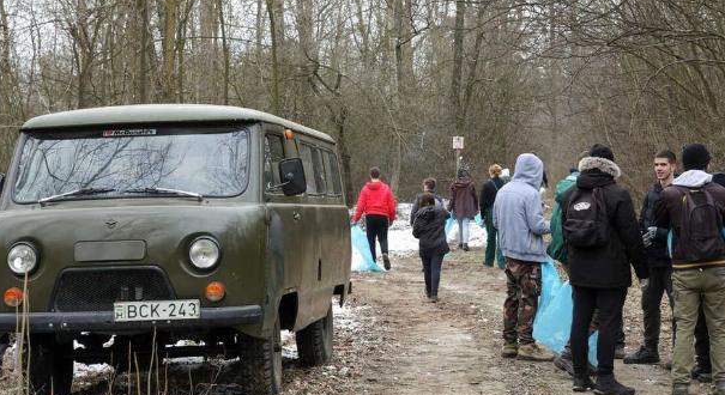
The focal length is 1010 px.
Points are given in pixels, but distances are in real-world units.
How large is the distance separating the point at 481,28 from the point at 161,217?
6.72 metres

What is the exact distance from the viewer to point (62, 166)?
7.67 metres

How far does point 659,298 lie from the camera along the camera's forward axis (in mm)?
9096

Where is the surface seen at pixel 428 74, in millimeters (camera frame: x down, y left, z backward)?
(-4844, -2600, -39678)

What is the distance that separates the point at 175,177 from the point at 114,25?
57.6ft

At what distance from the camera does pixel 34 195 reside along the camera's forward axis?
7.54 m

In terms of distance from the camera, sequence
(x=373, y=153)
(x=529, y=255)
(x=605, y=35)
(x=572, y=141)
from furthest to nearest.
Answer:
(x=373, y=153) → (x=572, y=141) → (x=605, y=35) → (x=529, y=255)

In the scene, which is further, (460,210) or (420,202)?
(460,210)

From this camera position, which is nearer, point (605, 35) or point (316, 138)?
point (316, 138)

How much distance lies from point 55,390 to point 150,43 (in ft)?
52.2

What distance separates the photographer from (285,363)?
9824mm

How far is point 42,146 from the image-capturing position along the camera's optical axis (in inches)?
306

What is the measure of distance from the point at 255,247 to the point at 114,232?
95 centimetres

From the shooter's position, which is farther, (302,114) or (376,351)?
(302,114)

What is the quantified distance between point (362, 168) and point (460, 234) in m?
22.6

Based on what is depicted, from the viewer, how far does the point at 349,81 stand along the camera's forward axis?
128 ft

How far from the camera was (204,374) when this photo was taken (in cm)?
893

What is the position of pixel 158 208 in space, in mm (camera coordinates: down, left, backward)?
(78, 1398, -7019)

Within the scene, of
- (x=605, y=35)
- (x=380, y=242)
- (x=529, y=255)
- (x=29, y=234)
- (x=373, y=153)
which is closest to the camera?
(x=29, y=234)

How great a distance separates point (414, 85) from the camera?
38087mm

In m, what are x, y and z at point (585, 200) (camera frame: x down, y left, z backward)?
(0.02, -1.84, -8.23)

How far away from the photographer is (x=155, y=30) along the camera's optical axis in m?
27.6

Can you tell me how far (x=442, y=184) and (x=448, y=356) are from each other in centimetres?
3214
